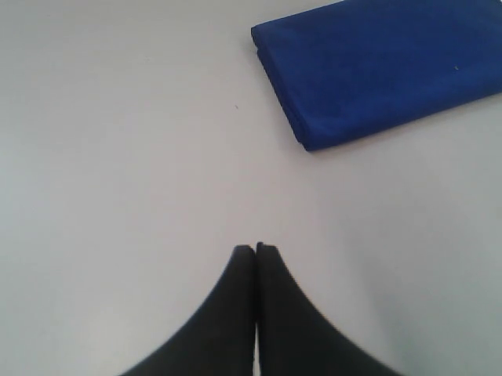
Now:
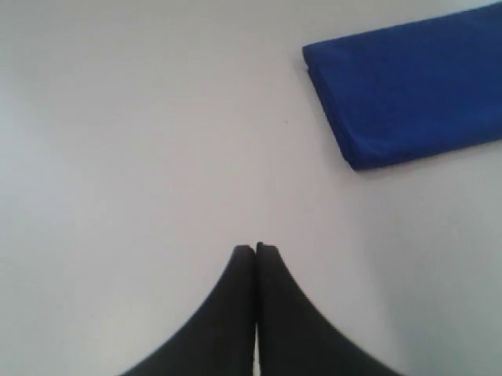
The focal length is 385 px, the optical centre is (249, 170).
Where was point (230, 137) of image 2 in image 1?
[181, 127]
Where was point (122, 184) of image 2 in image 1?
[69, 186]
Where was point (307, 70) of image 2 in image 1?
[256, 52]
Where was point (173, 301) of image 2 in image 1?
[131, 303]
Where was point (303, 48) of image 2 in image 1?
[252, 29]
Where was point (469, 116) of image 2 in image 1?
[417, 88]
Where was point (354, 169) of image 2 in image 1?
[308, 150]
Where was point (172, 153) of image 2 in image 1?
[121, 149]
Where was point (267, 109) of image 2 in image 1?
[218, 95]
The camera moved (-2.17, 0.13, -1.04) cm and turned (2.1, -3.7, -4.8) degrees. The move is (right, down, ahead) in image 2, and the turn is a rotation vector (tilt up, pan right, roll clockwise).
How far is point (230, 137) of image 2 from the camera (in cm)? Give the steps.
In image 1: (181, 127)
Lens distortion: small
With the camera's turn undone = (181, 127) rotated by (-2.1, 3.7, 4.8) degrees = (210, 137)
Shift in x = 210 − 230 = -20 px
Pixels from centre = 210 − 249 = -39 px
Depth = (focal length × move right − pixels from centre × move ahead) ÷ shift = (385 × (-2.17) − (-39) × (-1.04)) ÷ (-20) = (-835.45 − 40.56) ÷ (-20) = -876.01 ÷ (-20) = 43.8 cm
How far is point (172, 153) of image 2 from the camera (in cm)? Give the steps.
In image 1: (121, 149)
Lens distortion: small
With the camera's turn undone = (121, 149) rotated by (-2.1, 3.7, 4.8) degrees = (150, 154)
Shift in x = 150 − 172 = -22 px
Pixels from centre = 150 − 249 = -99 px
Depth = (focal length × move right − pixels from centre × move ahead) ÷ shift = (385 × (-2.17) − (-99) × (-1.04)) ÷ (-22) = (-835.45 − 102.96) ÷ (-22) = -938.41 ÷ (-22) = 42.7 cm
